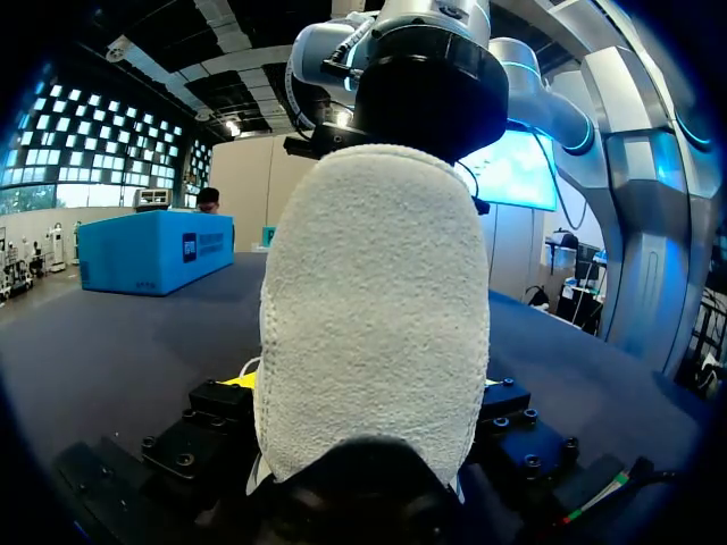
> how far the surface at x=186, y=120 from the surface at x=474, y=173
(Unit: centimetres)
About 623.7 cm
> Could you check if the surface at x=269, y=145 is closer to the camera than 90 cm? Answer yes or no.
No
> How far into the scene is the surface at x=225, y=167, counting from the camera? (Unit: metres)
About 2.165 m
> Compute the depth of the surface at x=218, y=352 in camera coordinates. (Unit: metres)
About 0.182 m
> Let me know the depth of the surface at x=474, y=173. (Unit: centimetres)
About 164.6 cm
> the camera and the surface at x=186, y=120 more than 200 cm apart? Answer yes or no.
Yes
